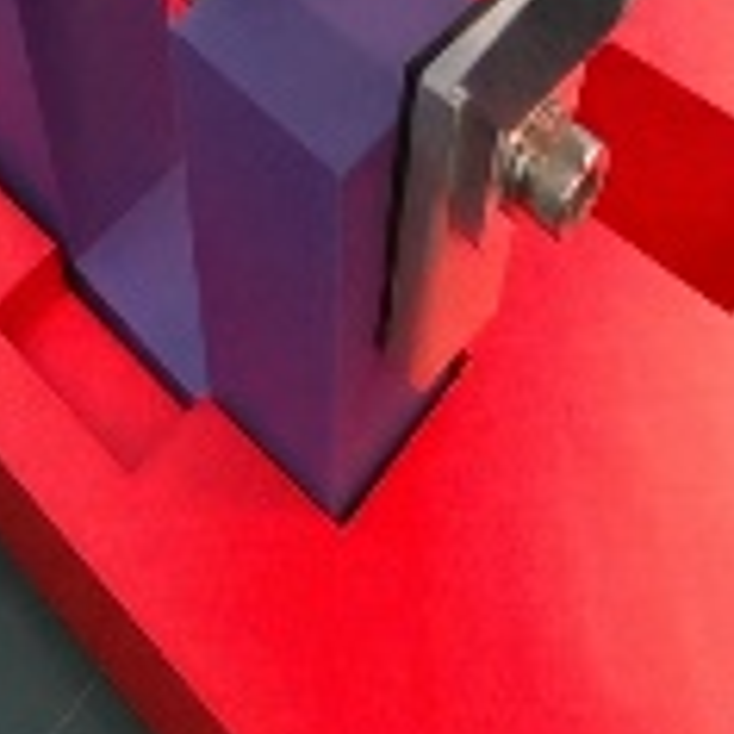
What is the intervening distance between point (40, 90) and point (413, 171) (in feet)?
0.27

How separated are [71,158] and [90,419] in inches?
1.47

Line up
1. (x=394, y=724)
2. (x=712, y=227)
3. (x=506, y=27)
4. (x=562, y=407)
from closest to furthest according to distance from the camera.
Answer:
1. (x=506, y=27)
2. (x=394, y=724)
3. (x=562, y=407)
4. (x=712, y=227)

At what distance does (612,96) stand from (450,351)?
94 millimetres

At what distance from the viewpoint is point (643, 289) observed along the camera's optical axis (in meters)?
0.18

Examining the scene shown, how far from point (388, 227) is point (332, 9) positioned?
0.87 inches

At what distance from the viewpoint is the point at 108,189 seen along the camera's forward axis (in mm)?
192

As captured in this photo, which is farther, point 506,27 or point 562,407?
point 562,407

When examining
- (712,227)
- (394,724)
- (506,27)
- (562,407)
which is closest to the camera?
(506,27)

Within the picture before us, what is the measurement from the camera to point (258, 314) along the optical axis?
142 millimetres

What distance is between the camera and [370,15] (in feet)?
0.41

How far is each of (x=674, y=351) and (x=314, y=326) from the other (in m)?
0.07

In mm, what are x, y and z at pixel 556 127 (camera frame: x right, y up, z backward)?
(21, 21, -115)

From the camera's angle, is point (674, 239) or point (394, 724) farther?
point (674, 239)

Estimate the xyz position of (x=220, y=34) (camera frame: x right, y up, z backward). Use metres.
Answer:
(-0.019, 0.031, -0.123)

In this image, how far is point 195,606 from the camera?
0.483 feet

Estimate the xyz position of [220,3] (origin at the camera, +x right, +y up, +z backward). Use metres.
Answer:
(-0.019, 0.035, -0.126)

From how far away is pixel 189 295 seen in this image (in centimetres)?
19.0

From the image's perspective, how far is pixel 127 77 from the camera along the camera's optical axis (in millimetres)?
186

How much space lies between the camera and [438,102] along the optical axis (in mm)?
112

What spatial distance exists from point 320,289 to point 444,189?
20mm

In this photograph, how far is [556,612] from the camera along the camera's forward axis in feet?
0.48

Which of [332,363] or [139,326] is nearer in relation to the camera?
[332,363]
